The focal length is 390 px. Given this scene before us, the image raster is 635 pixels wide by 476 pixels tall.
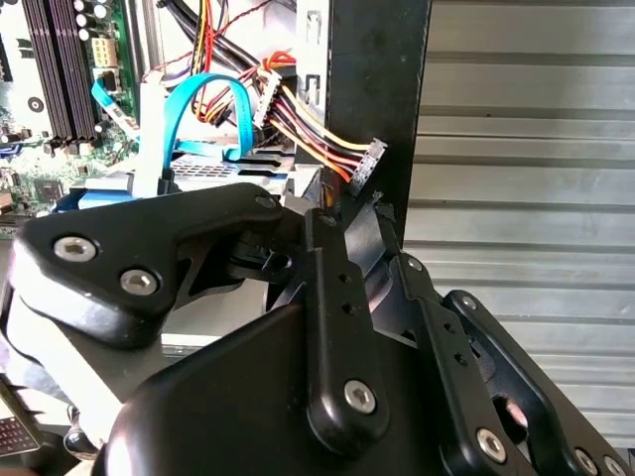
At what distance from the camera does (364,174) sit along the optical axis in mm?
148

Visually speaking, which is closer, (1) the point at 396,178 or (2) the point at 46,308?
(2) the point at 46,308

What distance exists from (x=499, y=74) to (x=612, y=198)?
15.5 centimetres

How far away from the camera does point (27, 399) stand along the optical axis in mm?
468

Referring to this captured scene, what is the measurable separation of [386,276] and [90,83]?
0.29m

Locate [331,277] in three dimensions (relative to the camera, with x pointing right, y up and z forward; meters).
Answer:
(0.004, -0.010, 0.093)

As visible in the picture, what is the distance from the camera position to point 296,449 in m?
0.06

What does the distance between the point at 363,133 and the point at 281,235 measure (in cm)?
6.1

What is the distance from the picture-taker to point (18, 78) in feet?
1.00

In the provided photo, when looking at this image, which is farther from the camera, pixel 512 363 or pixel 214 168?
pixel 214 168

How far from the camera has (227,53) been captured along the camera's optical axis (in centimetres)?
24.9

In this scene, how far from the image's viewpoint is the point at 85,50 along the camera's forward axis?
11.45 inches

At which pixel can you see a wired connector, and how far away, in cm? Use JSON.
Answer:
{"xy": [368, 162], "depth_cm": 14.6}

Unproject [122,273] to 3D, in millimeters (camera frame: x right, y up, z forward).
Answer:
(-35, -7, 71)

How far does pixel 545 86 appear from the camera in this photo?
12.14 inches

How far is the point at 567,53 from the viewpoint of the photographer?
0.30 meters

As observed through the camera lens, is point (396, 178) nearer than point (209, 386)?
No

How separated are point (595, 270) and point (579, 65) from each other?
0.19 meters
